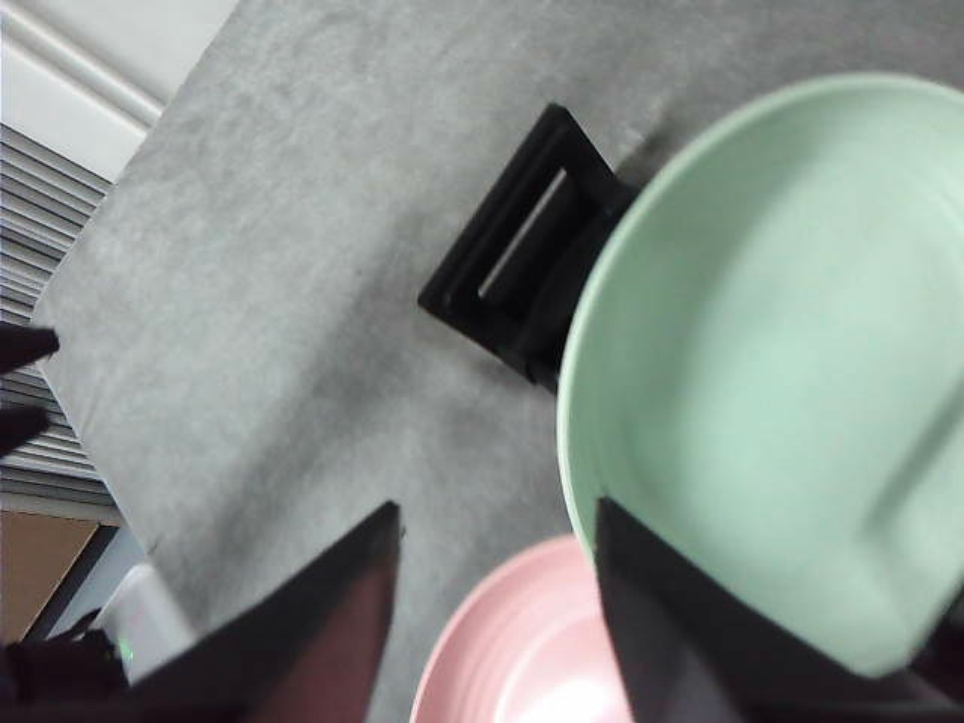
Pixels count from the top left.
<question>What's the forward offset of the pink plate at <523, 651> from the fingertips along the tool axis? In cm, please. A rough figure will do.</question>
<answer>15 centimeters forward.</answer>
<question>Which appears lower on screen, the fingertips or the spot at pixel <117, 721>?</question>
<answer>In the photo, the spot at pixel <117, 721> appears lower than the fingertips.</answer>
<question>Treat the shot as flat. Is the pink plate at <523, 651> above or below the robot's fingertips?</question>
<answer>In the shot, the pink plate at <523, 651> is below the robot's fingertips.</answer>
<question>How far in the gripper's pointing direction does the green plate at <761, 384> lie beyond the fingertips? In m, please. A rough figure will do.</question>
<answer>0.12 meters along the approach axis.</answer>
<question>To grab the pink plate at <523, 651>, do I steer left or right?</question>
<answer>Should be right.</answer>
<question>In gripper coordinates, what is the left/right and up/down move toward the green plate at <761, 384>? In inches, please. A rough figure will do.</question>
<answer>The gripper should go 4 inches right and 1 inch down.</answer>
